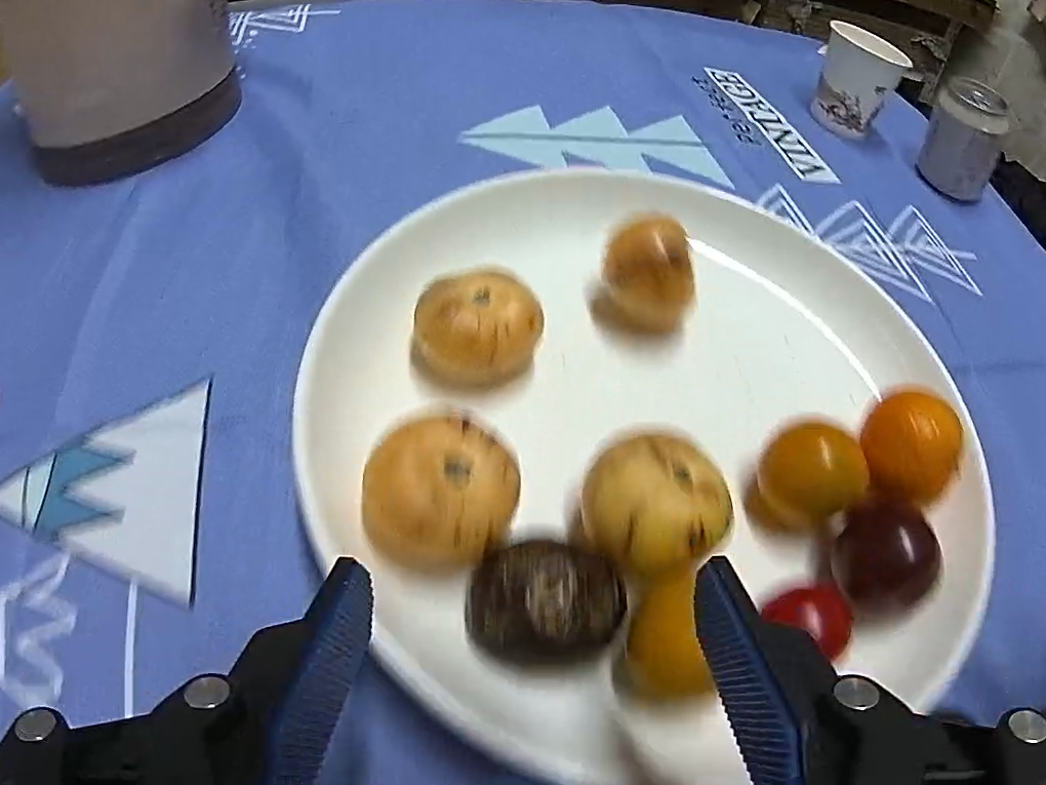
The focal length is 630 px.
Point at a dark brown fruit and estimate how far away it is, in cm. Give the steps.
Location: (546, 599)
Endpoints: (467, 602), (628, 602)
Size in the image = 628 − 467 = 161 px
True size ≈ 4.4 cm
Distance from the camera = focal length × true size ÷ size in the image = 630 × 4.4 ÷ 161 = 17.2 cm
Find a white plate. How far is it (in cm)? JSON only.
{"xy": [738, 366], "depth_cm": 25.5}
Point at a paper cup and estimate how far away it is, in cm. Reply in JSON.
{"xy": [856, 79], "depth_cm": 39.6}
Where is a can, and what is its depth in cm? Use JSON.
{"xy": [964, 135], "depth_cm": 36.6}
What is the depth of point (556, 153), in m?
0.35
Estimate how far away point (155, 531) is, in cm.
18.7
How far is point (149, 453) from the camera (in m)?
0.20
